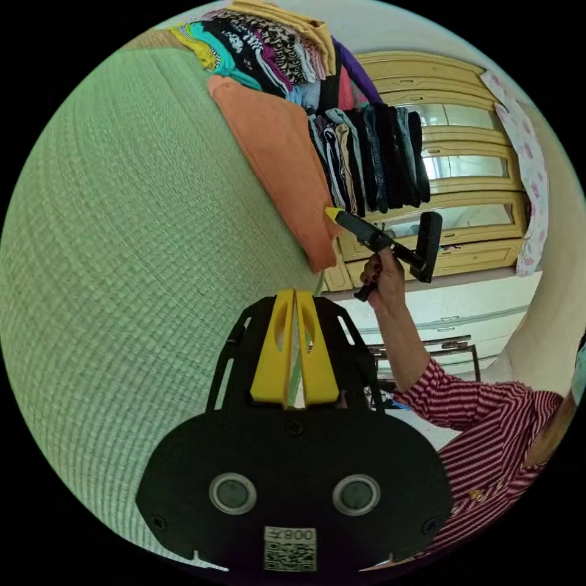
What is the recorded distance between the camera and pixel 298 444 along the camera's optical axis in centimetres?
4.2

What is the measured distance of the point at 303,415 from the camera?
1.98 inches

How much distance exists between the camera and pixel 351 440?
4.2 cm

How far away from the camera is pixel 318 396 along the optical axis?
0.203ft

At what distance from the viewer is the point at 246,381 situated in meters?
0.066

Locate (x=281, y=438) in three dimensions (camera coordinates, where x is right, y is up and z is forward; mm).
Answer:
(-5, -44, 44)

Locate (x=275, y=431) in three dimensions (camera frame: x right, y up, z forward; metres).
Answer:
(-0.007, -0.043, 0.046)

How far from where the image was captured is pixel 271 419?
4.9 centimetres

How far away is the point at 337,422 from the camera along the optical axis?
0.156 feet

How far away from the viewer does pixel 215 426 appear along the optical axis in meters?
0.045

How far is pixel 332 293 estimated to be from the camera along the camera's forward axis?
1428 millimetres

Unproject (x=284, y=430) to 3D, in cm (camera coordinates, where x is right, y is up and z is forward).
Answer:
(-0.4, -4.2, 4.6)
